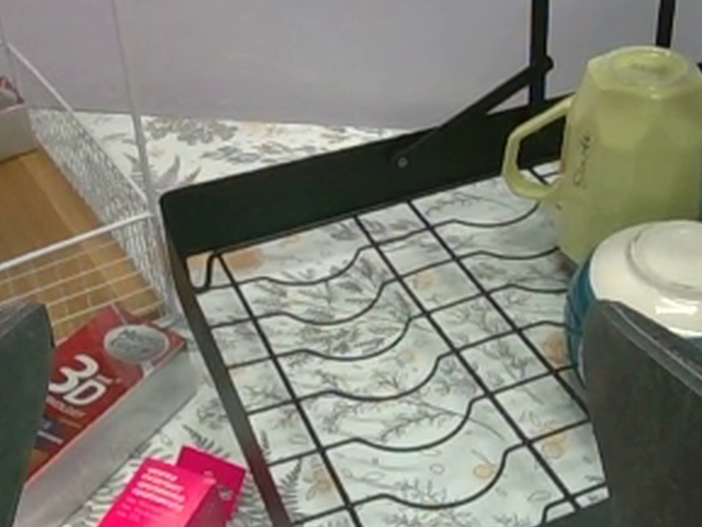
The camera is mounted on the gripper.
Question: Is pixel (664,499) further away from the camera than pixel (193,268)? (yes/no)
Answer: No

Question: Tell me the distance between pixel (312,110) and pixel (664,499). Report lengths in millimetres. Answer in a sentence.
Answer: Going straight from pixel (312,110) to pixel (664,499) covers 677 millimetres.

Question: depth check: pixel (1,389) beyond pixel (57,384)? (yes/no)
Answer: No

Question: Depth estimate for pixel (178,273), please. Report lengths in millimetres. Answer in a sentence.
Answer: The depth at pixel (178,273) is 520 millimetres.

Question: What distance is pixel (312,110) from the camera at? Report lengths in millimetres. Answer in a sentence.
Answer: The range from the camera to pixel (312,110) is 773 millimetres.

